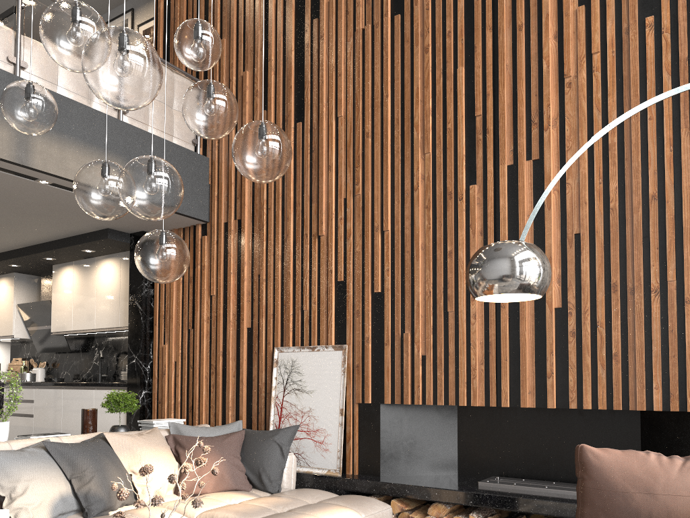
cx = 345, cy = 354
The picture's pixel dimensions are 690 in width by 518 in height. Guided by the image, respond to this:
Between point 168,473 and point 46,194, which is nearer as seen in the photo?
point 168,473

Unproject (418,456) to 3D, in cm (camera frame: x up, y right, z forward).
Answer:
(-77, 56, 448)

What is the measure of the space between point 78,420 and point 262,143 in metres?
5.03

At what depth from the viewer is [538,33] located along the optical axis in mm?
3869

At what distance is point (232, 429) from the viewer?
4643 mm

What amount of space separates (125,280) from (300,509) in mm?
3776

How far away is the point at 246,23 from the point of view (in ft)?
17.4

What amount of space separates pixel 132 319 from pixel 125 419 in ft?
3.29

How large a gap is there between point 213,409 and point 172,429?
89cm

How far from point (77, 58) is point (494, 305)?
9.25 ft

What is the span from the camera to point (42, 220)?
5433mm

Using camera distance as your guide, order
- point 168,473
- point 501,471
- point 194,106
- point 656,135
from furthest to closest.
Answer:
point 501,471 > point 168,473 > point 656,135 > point 194,106

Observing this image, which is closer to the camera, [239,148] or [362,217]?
[239,148]

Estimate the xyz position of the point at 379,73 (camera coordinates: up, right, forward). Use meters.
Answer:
(2.15, 0.27, 4.51)

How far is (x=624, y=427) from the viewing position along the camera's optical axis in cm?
390

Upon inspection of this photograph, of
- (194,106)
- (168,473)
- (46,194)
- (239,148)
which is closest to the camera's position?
(239,148)

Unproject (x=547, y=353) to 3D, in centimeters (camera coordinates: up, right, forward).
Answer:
(1, 128, 372)

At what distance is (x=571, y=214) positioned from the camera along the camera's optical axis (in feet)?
12.1

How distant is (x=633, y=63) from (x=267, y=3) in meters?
3.23

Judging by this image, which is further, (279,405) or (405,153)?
(279,405)

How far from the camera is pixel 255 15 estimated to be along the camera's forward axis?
208 inches

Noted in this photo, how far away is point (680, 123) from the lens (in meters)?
3.38

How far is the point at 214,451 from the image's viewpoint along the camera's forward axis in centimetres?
422
